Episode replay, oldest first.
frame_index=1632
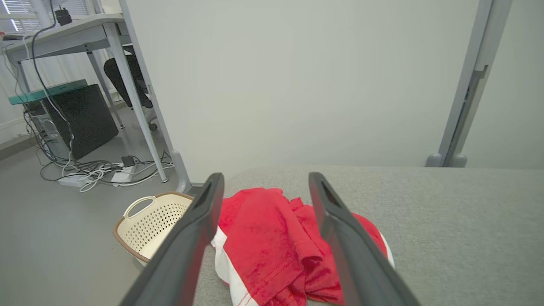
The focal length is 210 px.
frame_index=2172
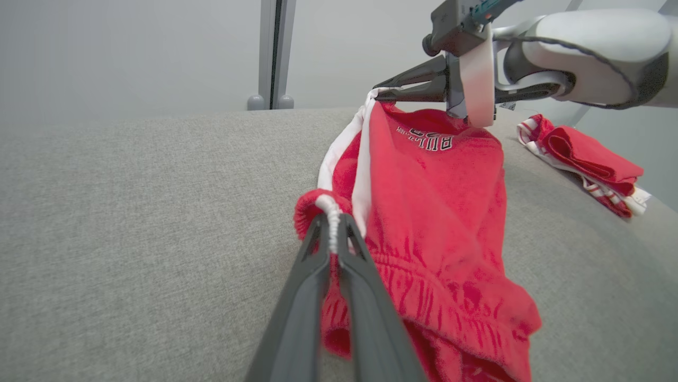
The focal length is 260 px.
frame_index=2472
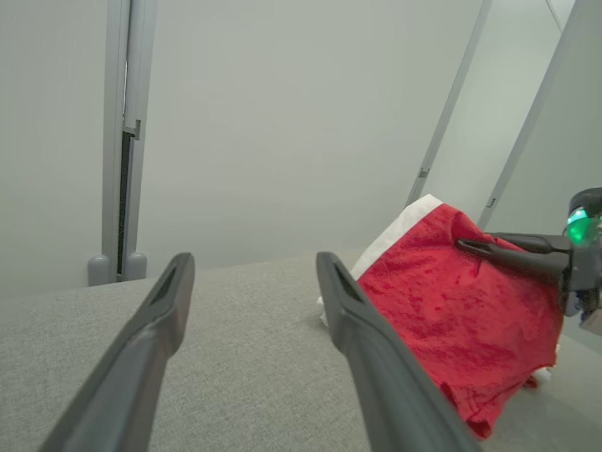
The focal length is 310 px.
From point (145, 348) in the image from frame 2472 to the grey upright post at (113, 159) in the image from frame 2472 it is 56 centimetres.
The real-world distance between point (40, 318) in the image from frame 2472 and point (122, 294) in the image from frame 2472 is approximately 7 centimetres.
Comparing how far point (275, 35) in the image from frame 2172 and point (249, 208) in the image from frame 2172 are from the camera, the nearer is point (249, 208) in the image from frame 2172.
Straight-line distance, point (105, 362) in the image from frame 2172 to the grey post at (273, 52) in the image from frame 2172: 62 centimetres.
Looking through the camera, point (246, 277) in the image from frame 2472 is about 39 centimetres away.
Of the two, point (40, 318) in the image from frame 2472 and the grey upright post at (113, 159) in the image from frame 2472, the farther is the grey upright post at (113, 159) in the image from frame 2472.
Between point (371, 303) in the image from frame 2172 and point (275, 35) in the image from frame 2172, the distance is 63 centimetres.
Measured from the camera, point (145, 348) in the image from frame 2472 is 6 centimetres away.
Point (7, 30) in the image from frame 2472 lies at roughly 36 centimetres from the camera.
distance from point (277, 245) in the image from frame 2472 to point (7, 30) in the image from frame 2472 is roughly 69 centimetres
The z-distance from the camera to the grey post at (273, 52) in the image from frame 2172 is 57 centimetres.
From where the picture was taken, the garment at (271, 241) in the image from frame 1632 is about 20 centimetres away.
